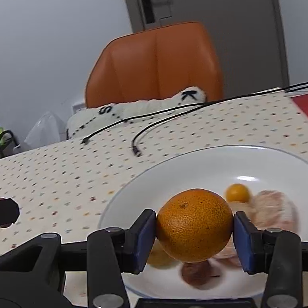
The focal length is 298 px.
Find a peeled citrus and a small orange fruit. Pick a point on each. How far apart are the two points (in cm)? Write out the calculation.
Peeled citrus: at (275, 213), depth ≈ 24.1 cm
Small orange fruit: at (236, 192), depth ≈ 28.0 cm
Offset across the image ≈ 3.1 cm
Depth offset = 28.0 - 24.1 = 3.9 cm
Distance = √(offset across the image² + depth offset²) = √(3.1² + 3.9²) = 5.0 cm
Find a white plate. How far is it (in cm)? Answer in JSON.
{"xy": [291, 170], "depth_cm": 28.5}
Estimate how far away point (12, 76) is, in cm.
163.6
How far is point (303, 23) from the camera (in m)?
1.38
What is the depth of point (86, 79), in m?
1.71
